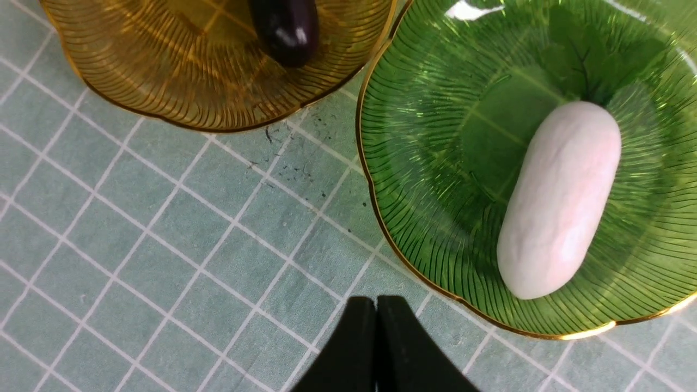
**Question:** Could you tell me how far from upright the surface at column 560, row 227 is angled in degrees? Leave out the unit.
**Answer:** 78

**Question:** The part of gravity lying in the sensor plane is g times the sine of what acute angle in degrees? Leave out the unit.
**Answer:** 5

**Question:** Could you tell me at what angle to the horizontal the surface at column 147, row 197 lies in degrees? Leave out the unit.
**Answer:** 0

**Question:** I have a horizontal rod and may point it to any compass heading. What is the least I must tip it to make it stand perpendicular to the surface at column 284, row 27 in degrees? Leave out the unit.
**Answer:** 66

